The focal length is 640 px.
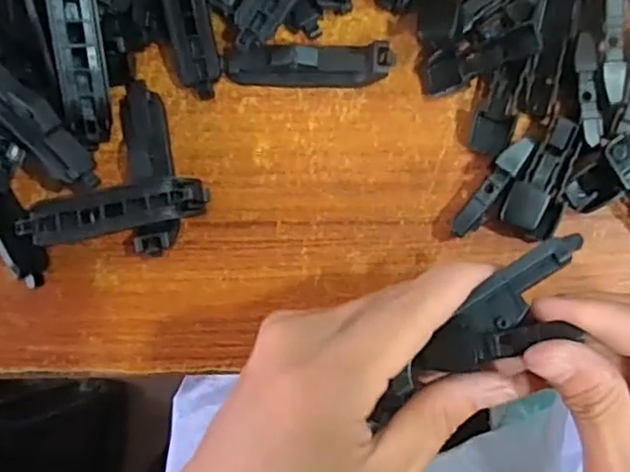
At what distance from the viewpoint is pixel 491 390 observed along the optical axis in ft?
0.64

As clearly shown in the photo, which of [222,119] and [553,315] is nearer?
[553,315]

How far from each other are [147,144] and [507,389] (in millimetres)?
175

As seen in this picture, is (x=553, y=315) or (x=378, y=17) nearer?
(x=553, y=315)

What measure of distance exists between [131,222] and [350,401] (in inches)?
5.63

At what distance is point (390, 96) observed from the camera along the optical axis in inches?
11.01

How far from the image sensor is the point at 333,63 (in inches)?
10.73

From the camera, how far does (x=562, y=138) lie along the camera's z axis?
0.26m

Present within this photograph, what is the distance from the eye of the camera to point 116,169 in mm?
290

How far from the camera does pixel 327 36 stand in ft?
0.94

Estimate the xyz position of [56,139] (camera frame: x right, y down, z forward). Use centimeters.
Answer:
(-10.4, -3.9, 26.7)

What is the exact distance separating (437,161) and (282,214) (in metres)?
0.07

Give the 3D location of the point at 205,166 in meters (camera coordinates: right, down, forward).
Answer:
(-0.048, -0.031, 0.285)

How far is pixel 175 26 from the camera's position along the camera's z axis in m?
0.28

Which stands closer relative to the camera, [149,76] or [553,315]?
[553,315]

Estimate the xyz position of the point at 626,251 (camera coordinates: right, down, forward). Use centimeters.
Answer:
(13.4, 0.7, 26.3)

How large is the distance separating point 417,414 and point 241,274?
11.5 cm

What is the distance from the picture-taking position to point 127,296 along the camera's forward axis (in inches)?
11.14

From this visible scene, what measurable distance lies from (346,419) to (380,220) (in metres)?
0.12

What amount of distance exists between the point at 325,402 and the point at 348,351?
0.01 metres

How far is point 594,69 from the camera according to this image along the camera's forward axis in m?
0.25
